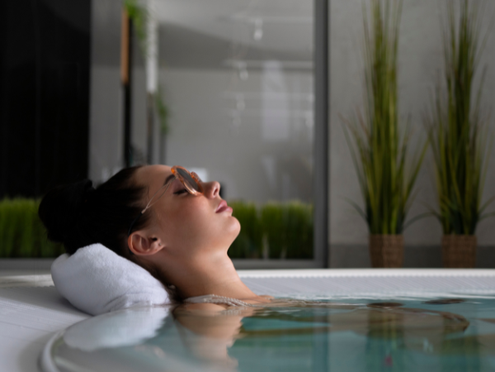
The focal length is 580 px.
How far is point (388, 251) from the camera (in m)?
3.336
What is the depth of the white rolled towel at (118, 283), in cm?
121.9
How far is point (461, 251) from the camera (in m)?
3.330
